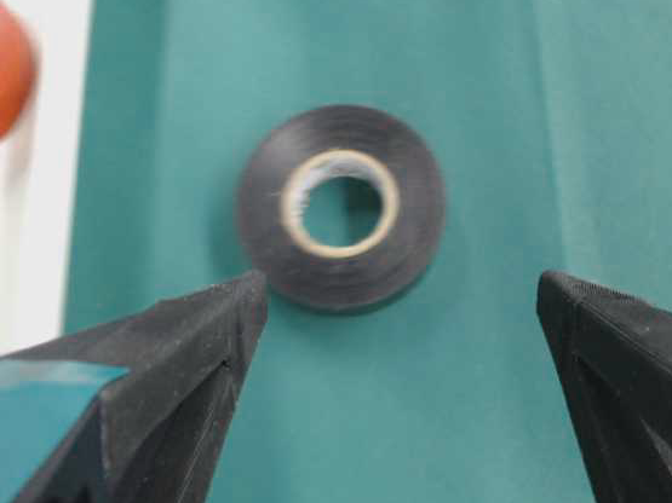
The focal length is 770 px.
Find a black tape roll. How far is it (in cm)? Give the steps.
Location: (329, 143)
Endpoints: (237, 207), (443, 207)
Size in pixels = 443 - 237 = 206 px
Actual size ≈ 6.7 cm
Distance = focal length · actual size / size in pixels = 770 · 6.7 / 206 = 25.0 cm
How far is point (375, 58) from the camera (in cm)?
28.6
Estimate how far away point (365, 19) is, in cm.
29.1
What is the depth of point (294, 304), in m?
0.263
